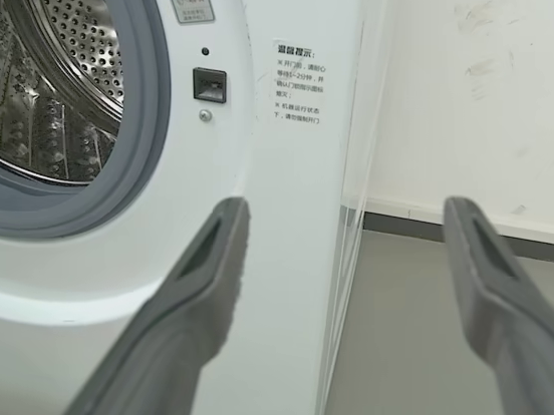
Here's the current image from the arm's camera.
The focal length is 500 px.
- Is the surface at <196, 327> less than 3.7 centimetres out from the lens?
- no
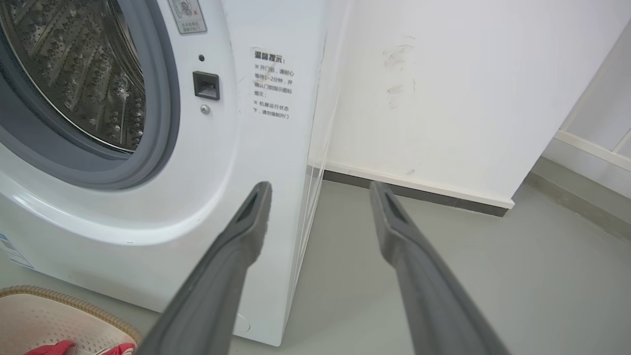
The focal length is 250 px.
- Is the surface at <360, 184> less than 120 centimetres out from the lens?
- yes
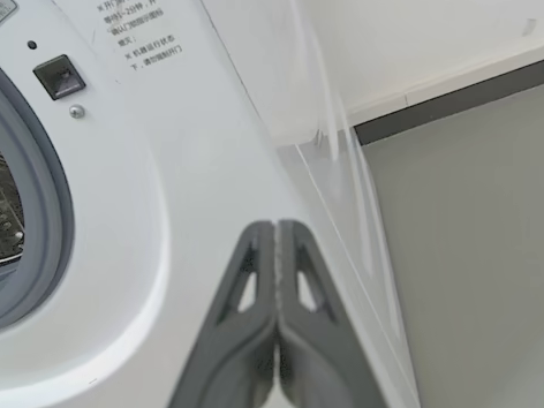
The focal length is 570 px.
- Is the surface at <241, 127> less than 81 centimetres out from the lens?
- yes
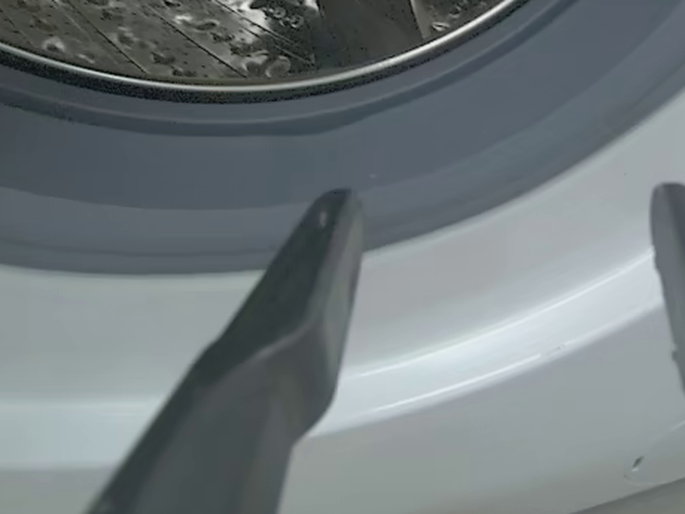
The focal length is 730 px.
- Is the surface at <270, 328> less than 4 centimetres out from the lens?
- no
